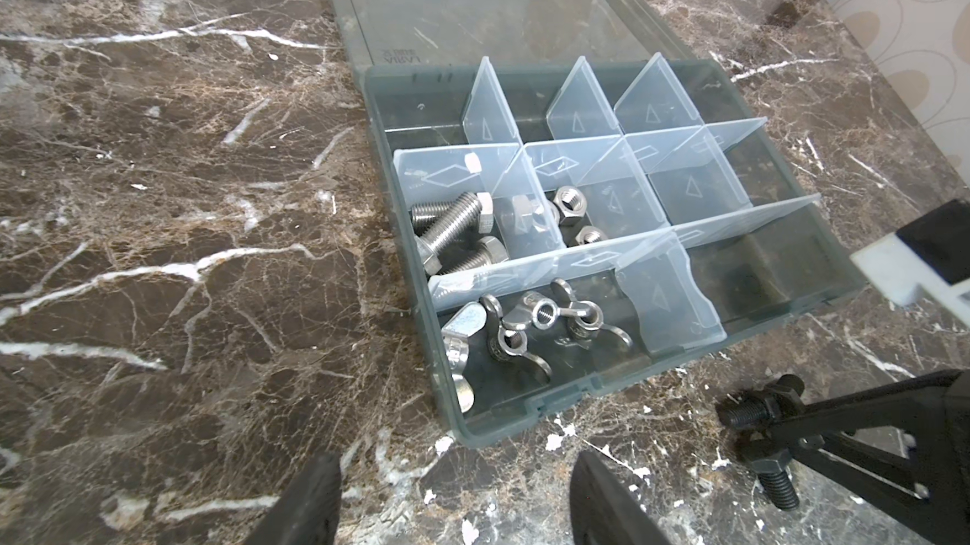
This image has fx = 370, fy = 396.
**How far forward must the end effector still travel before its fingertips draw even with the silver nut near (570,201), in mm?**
197 mm along the approach axis.

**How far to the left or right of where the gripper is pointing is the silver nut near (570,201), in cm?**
Looks like 8.5 cm right.

